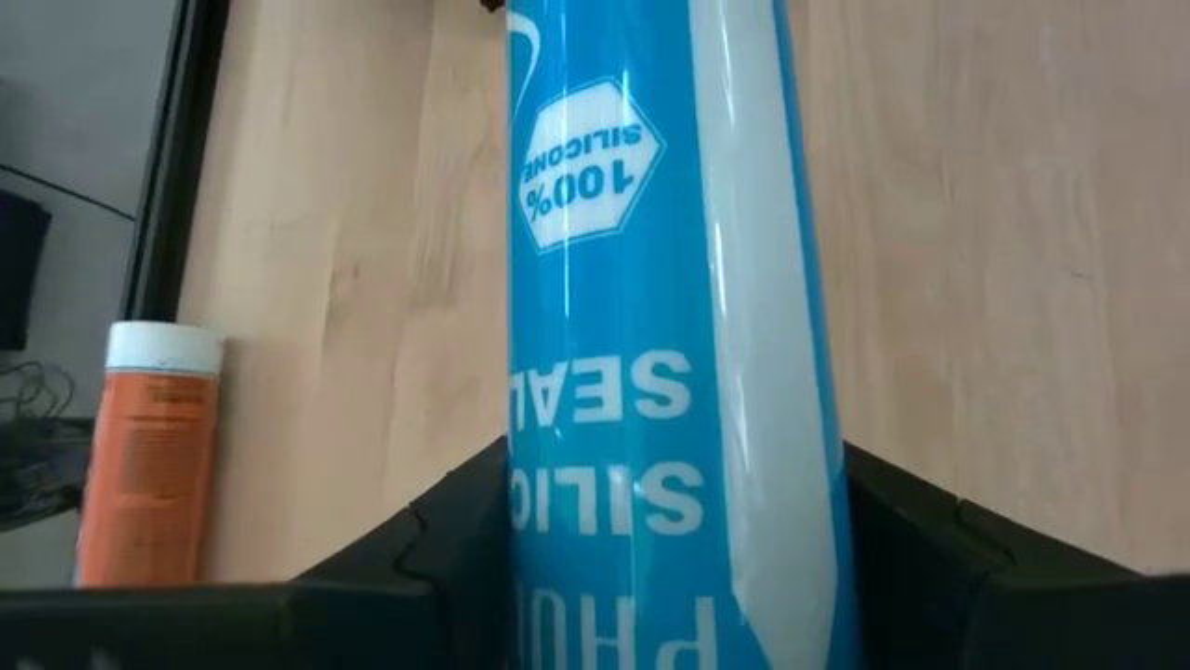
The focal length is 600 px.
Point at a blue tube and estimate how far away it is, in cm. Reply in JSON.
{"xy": [679, 494], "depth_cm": 6.8}
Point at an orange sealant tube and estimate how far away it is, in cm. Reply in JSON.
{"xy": [145, 499], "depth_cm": 27.9}
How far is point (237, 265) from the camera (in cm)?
34.4
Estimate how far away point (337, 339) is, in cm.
30.8
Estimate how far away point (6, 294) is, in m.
1.715
